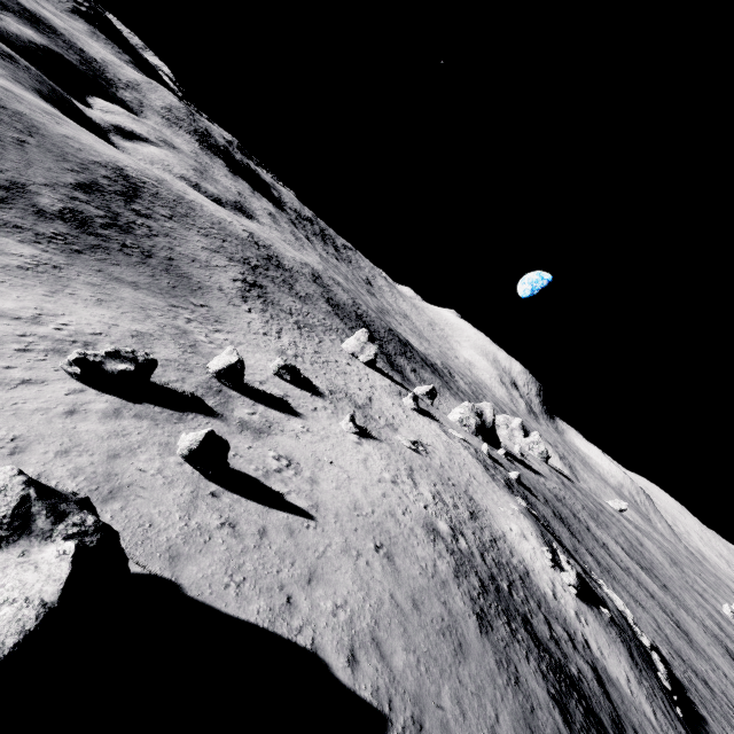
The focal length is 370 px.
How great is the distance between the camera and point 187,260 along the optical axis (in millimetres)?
43938

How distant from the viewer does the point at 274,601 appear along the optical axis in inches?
360

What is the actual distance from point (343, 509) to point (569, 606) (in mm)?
18626

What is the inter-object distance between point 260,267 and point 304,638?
63400mm

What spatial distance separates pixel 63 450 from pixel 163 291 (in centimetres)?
2755

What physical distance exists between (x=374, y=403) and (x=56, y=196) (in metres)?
35.6

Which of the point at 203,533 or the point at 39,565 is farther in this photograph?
the point at 203,533

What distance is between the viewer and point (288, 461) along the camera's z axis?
677 inches

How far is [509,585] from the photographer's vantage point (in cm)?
1995

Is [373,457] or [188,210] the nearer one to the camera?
[373,457]

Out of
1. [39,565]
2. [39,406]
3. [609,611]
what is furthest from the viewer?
[609,611]

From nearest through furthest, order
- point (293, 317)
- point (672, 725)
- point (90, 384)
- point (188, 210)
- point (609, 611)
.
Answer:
point (90, 384), point (672, 725), point (609, 611), point (293, 317), point (188, 210)

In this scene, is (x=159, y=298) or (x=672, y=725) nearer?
(x=672, y=725)

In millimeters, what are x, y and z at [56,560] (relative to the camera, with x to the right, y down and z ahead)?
(-4322, 2692, 5113)

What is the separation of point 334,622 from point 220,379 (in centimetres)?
1626

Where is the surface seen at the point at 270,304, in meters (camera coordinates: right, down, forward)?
(-14.03, -9.05, 53.12)

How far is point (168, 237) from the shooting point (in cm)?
4488

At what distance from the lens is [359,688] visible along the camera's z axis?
842 cm

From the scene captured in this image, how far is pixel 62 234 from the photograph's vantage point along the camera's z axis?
1134 inches

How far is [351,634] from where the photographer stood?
9.61m

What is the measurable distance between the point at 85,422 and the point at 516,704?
53.9 feet

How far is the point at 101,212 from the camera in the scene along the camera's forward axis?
121 feet

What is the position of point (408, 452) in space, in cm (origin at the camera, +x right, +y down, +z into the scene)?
(361, 737, 3166)
